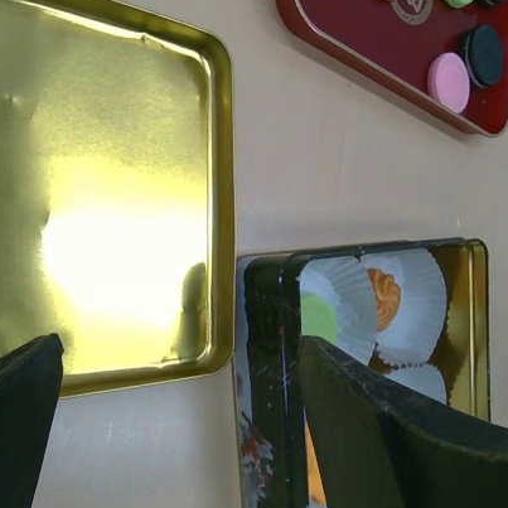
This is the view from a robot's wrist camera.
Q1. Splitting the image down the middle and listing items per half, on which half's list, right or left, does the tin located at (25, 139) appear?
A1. left

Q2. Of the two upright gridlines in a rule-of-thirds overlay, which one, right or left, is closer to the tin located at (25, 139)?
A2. left

